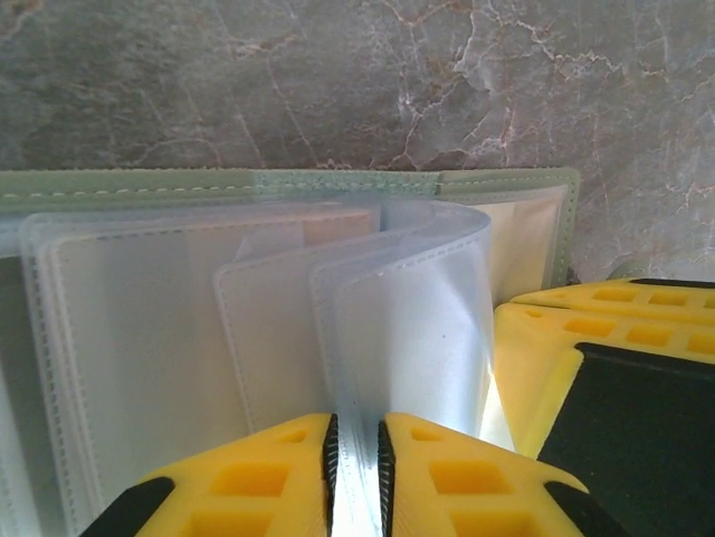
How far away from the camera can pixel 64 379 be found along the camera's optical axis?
7.7 centimetres

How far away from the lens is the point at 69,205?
0.237 ft

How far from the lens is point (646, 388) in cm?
8.4

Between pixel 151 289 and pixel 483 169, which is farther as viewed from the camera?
pixel 483 169

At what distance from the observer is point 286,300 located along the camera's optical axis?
0.093 m

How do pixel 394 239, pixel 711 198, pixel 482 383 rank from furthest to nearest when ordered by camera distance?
pixel 711 198, pixel 482 383, pixel 394 239

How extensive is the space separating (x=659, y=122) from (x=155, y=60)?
158mm

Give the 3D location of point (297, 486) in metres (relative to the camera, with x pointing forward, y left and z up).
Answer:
(0.062, 0.008, -0.030)

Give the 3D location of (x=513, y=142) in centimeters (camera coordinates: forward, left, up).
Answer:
(11.8, -4.3, 3.4)

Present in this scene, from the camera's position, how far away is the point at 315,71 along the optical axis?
86 millimetres

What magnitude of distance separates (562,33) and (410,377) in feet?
0.320

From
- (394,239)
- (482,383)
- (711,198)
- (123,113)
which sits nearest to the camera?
(123,113)

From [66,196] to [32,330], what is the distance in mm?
23

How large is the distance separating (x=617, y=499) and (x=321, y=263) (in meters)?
0.080

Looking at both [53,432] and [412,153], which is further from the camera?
[412,153]

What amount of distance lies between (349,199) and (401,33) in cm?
3.7

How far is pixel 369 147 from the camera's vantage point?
3.81 inches

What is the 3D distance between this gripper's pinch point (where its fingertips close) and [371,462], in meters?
0.015

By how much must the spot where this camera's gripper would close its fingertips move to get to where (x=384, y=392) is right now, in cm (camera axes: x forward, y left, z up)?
(1.0, -0.6, 0.6)

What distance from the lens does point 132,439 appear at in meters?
0.085

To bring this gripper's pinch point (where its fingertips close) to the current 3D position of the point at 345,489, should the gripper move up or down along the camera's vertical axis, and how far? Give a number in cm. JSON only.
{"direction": "down", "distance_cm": 1.7}

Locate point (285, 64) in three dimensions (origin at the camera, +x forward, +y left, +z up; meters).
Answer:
(0.082, 0.013, 0.039)

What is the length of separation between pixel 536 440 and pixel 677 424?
30mm

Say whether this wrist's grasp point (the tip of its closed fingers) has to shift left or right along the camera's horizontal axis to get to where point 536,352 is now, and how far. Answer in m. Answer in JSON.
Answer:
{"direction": "right", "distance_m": 0.043}

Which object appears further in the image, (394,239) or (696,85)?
(696,85)

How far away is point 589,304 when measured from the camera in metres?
0.115

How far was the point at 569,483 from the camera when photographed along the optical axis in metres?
0.062
